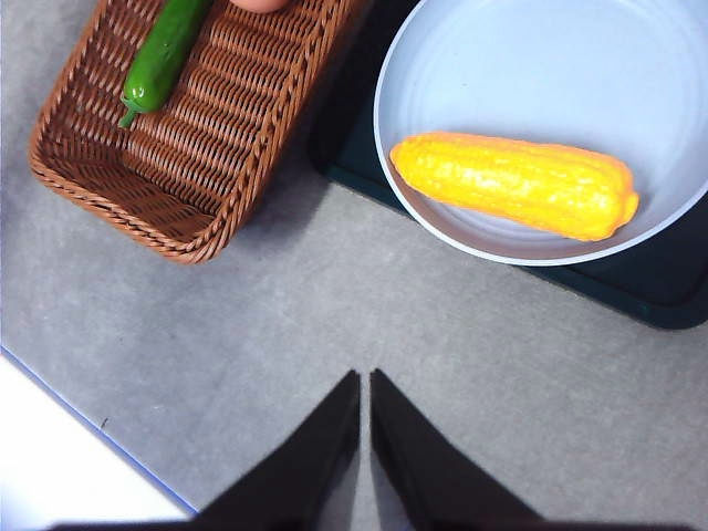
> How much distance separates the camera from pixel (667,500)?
25.9 centimetres
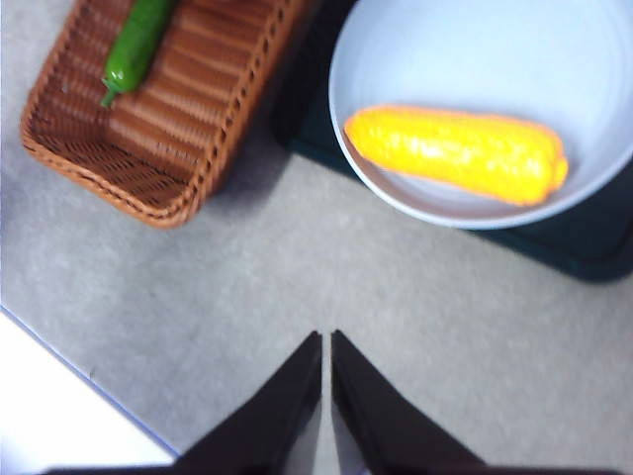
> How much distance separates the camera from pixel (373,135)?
29.1 centimetres
